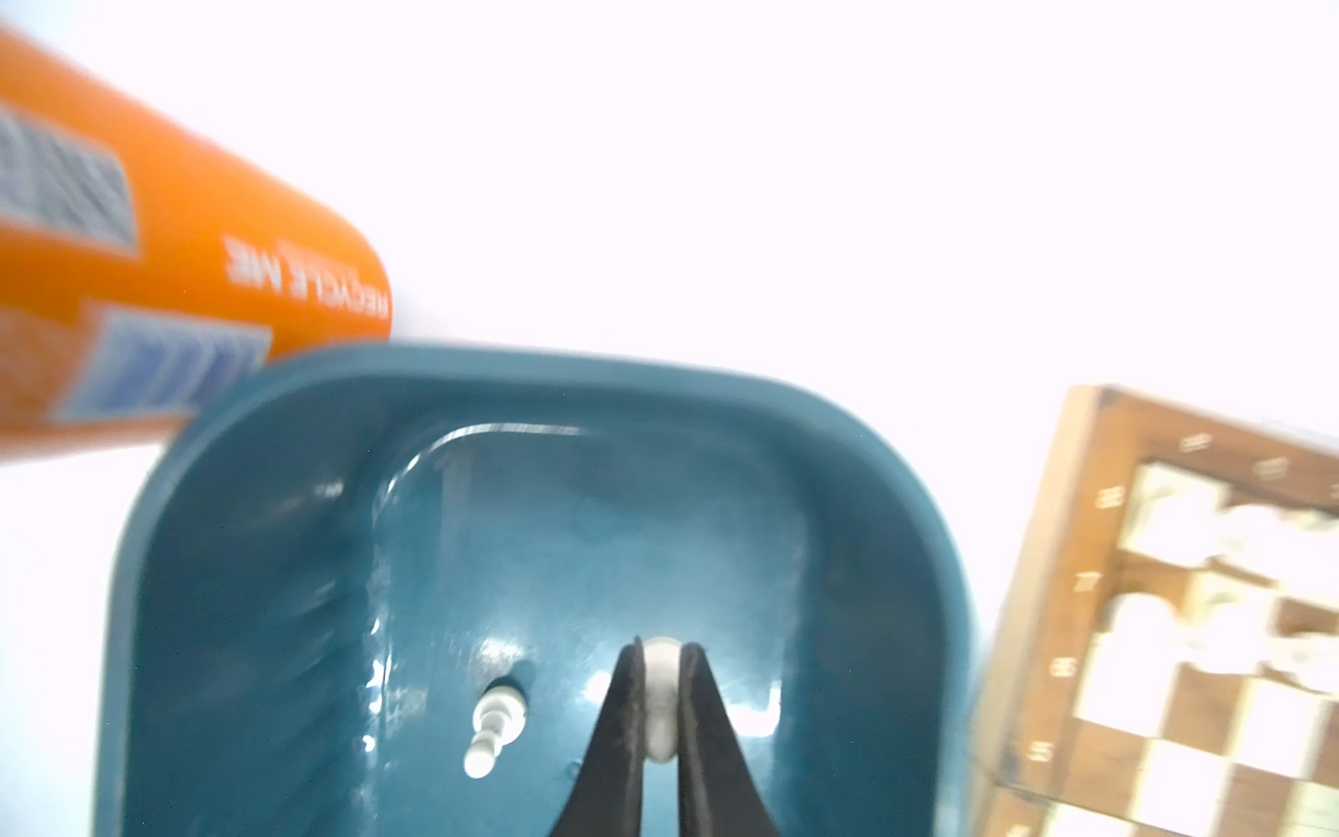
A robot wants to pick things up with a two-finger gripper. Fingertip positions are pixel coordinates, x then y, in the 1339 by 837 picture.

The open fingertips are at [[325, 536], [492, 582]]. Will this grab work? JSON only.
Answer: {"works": false, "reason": "misses"}

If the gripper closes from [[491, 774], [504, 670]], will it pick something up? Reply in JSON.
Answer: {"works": true}

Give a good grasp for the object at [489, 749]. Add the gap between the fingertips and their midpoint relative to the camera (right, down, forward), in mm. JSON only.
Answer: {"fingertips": [[499, 665], [502, 780]], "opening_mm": 34, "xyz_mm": [-51, 92, 146]}

